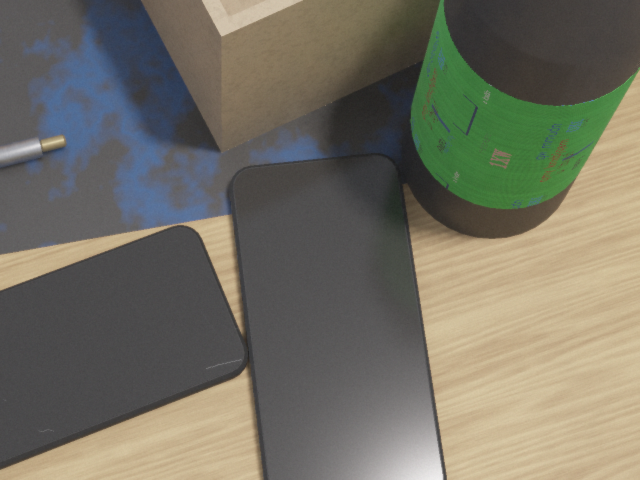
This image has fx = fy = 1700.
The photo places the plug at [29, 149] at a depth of 28.4 inches.
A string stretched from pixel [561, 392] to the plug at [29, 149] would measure 9.7 inches.
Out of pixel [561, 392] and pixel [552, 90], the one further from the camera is pixel [561, 392].
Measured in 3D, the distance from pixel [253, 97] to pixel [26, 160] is 4.2 inches.
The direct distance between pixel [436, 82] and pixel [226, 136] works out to 4.8 inches.
